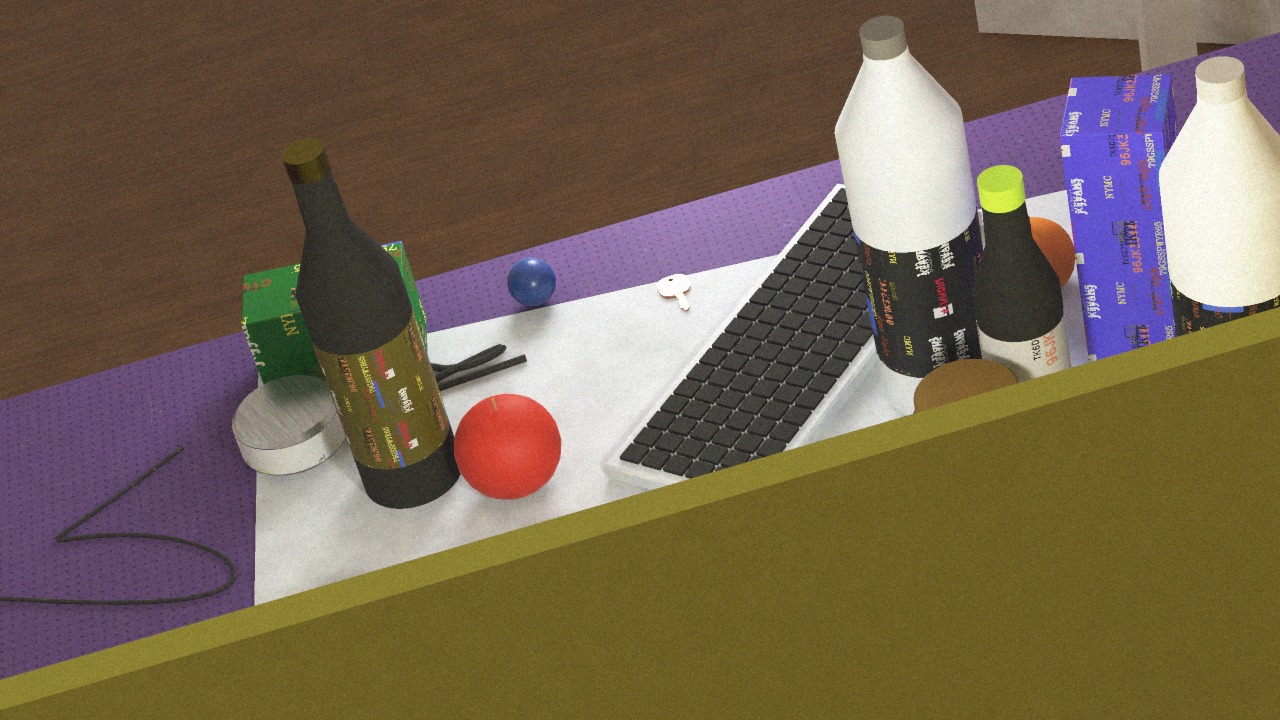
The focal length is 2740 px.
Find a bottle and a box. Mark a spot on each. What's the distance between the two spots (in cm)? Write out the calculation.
Bottle: pixel (910, 212), depth ≈ 186.8 cm
Box: pixel (1119, 207), depth ≈ 188.3 cm
Gap in the image plane ≈ 14.5 cm
Depth gap = 188.3 − 186.8 = 1.5 cm
Distance = √(gap in the image plane² + depth gap²) = √(14.5² + 1.5²) = 14.6 cm
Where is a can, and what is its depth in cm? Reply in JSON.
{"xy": [288, 425], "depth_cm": 207.8}
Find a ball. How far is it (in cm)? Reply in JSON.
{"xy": [531, 281], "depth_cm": 216.3}
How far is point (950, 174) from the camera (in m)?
1.863
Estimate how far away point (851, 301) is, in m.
2.085
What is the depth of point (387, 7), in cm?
416.1
